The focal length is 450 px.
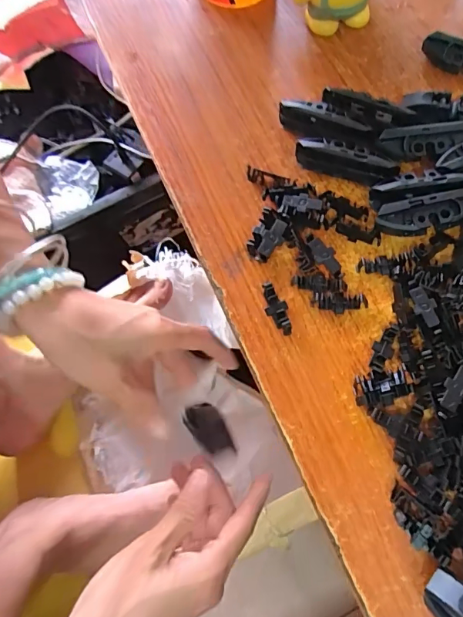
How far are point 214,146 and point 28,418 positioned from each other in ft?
0.982

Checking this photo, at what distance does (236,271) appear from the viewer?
298 millimetres

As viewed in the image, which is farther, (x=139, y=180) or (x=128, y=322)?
(x=139, y=180)

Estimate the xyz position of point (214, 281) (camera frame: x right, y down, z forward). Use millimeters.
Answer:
(-6, -21, 299)

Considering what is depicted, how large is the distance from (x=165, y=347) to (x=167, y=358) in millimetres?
34

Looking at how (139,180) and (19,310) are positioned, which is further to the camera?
(139,180)

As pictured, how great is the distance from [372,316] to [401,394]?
1.98 inches

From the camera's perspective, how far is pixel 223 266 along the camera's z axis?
301mm

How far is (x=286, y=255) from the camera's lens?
295 mm

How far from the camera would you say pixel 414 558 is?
234 millimetres

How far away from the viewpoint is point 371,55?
32.4cm

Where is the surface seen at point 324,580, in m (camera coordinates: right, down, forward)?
(0.167, 0.435, 0.760)

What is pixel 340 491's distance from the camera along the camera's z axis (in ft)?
0.825

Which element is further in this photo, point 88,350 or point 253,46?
point 253,46

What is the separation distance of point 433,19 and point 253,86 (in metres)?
0.166

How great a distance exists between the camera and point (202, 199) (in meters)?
0.316

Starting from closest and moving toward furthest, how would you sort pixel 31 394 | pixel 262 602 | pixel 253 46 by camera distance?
pixel 253 46
pixel 31 394
pixel 262 602

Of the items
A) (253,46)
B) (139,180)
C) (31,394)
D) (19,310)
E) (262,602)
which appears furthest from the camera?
(262,602)

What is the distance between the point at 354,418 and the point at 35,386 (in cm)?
30.9

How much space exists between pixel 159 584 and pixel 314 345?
0.501 ft

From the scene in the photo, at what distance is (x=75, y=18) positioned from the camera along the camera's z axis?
67.1 centimetres

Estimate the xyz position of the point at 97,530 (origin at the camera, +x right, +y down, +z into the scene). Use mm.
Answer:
(-96, 172, 413)

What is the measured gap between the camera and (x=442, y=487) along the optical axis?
0.231m
